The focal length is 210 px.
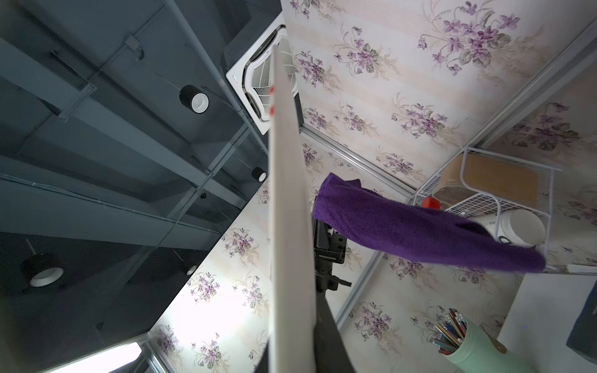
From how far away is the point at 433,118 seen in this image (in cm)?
51.7

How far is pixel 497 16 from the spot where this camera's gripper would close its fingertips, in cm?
46.2

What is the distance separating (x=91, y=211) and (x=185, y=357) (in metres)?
1.75

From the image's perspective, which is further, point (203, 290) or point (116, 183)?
point (116, 183)

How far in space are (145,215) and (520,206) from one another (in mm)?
2788

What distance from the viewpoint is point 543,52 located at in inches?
12.10

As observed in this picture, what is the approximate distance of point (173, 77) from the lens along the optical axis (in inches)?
88.42

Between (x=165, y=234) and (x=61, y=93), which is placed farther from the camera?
(x=165, y=234)

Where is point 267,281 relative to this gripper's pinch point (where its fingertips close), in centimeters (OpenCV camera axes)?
(-12.8, 29.9, 72.4)

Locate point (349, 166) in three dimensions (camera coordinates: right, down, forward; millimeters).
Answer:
(213, -75, 906)

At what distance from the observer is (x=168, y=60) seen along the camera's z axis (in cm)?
212.8

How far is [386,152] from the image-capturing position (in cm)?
74.6

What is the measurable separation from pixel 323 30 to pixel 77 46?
2.21 m

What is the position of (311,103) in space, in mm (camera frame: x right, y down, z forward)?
(42, -295, 810)

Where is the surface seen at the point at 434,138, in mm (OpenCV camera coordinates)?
(361, -117, 565)

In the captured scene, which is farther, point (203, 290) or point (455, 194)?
point (203, 290)

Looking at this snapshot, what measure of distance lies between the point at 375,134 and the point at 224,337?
2.876 ft

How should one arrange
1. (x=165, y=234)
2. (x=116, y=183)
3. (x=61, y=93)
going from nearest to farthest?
(x=61, y=93), (x=116, y=183), (x=165, y=234)

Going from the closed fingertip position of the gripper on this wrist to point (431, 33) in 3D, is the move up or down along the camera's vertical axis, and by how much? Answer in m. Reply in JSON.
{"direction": "up", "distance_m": 0.311}

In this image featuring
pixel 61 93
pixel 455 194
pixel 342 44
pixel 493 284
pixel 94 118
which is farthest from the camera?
pixel 94 118

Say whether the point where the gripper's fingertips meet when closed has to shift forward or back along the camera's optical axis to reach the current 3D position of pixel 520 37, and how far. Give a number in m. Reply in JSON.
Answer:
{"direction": "forward", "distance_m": 0.217}

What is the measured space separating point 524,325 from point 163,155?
2551 millimetres

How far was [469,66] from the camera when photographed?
1.260 feet

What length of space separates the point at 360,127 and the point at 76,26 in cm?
228.9

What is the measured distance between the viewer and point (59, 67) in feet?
5.14

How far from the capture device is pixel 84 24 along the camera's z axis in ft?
5.28

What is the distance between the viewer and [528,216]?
380 millimetres
